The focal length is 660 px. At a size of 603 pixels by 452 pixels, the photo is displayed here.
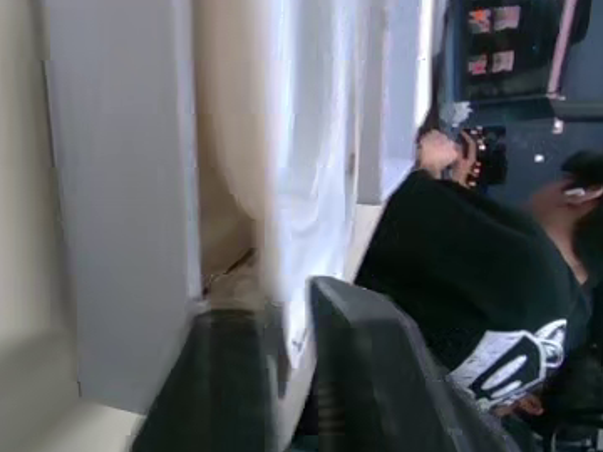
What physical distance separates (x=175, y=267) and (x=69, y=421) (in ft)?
0.126

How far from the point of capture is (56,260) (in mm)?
90

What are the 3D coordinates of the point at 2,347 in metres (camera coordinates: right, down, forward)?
(-0.042, 0.017, 0.087)

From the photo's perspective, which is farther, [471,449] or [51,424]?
[51,424]

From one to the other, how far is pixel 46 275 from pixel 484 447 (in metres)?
0.063

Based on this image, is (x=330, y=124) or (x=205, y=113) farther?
(x=330, y=124)

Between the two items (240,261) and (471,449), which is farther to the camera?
(240,261)

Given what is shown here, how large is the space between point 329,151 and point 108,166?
46 millimetres

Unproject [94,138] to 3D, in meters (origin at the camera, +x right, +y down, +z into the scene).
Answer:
(-0.026, -0.011, 0.082)

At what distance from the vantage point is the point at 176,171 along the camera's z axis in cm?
8.1

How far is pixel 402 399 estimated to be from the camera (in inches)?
2.66

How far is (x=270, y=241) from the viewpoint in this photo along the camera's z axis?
9.3 centimetres

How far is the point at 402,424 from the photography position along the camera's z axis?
65 millimetres

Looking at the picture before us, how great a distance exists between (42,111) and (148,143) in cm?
1.7

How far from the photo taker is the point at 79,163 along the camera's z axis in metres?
0.084

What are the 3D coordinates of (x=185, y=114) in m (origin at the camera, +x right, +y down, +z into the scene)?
(-0.014, -0.014, 0.080)

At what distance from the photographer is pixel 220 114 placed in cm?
8.6

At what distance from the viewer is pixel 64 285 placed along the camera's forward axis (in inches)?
3.71

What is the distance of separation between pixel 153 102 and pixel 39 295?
3.5 cm

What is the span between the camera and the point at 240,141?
0.289 feet

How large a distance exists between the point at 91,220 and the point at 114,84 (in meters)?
0.019
